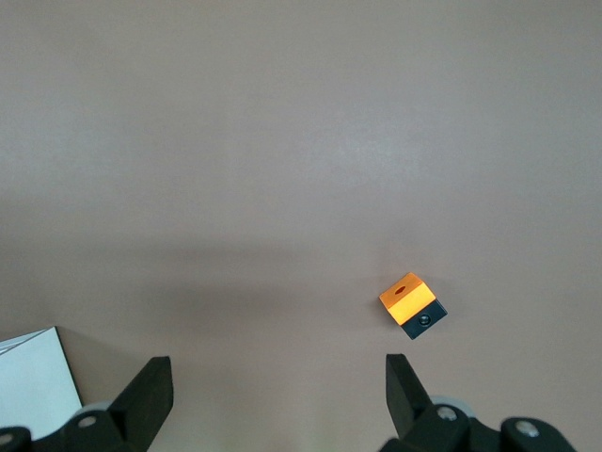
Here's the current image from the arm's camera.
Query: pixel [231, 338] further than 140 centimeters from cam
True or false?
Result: false
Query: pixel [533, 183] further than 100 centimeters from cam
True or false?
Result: false
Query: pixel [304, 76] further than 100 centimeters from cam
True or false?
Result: false
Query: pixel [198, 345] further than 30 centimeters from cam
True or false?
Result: true
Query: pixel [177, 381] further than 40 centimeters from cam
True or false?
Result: true
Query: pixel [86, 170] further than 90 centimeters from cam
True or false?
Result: false
